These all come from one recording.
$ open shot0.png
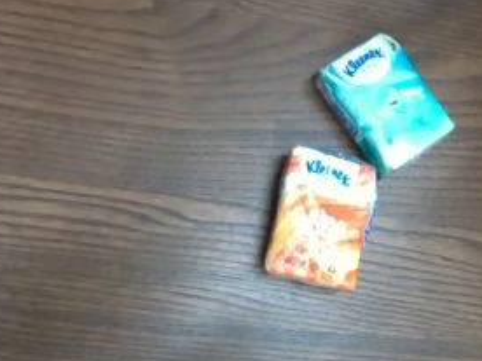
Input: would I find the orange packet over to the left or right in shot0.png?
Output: right
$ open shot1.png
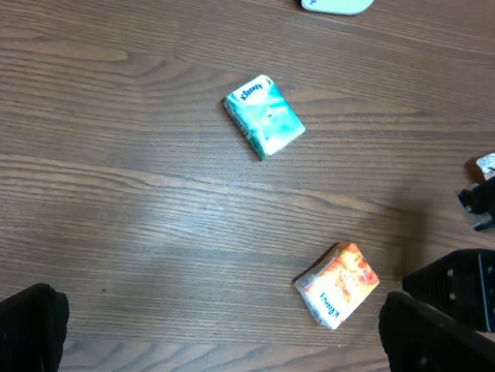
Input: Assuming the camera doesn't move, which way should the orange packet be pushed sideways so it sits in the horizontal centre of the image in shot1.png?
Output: left
